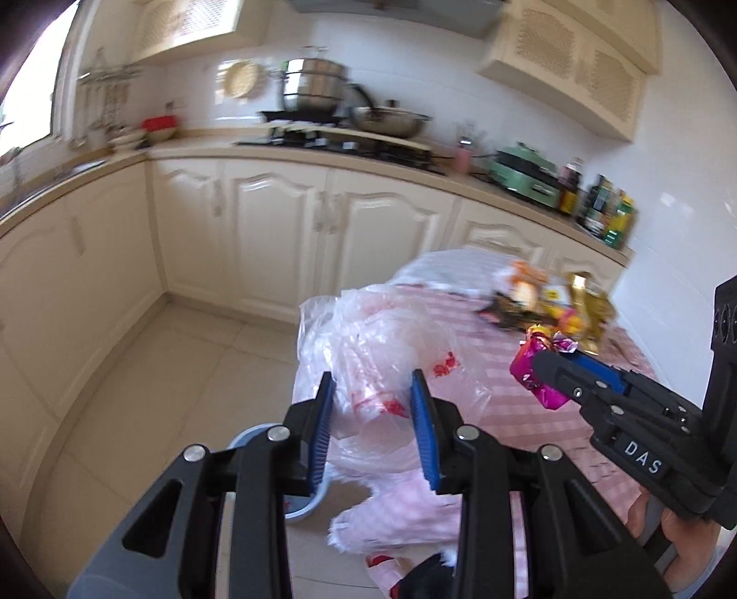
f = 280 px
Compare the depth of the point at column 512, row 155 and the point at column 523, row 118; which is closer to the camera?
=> The point at column 512, row 155.
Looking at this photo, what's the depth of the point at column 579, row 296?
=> 37.7 centimetres.
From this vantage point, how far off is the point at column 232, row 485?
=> 6.2 centimetres.
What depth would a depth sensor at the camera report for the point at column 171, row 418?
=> 76.3 centimetres.
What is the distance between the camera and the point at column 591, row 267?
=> 86.0 centimetres.
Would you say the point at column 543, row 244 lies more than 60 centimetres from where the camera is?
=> Yes.
